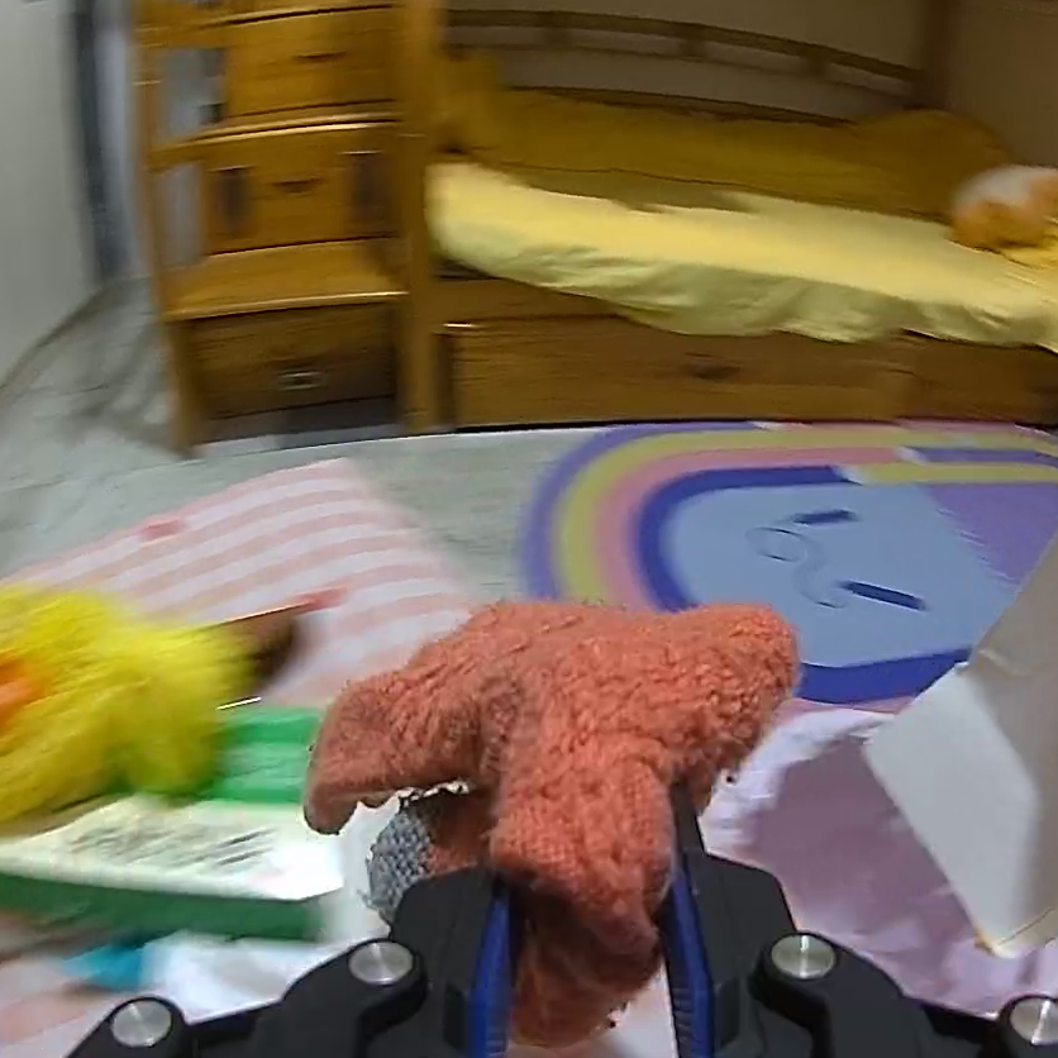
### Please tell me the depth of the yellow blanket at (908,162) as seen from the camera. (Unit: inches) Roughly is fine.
83 inches.

